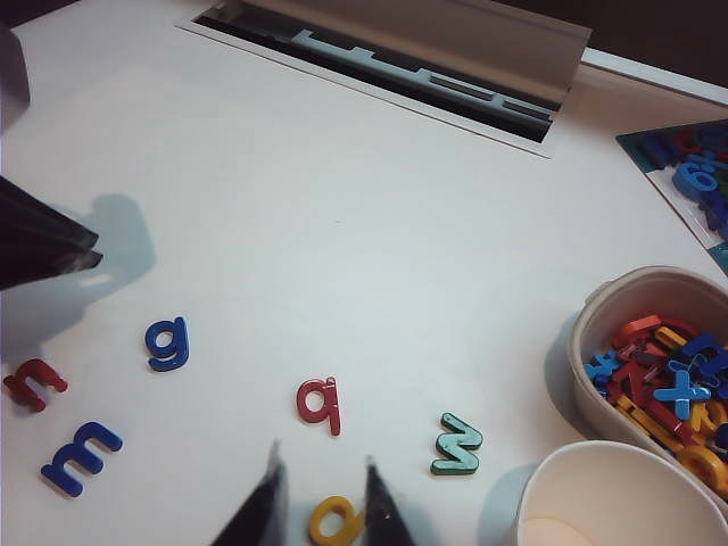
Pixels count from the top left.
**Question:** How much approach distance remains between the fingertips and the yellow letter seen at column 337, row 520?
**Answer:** 3.6 in

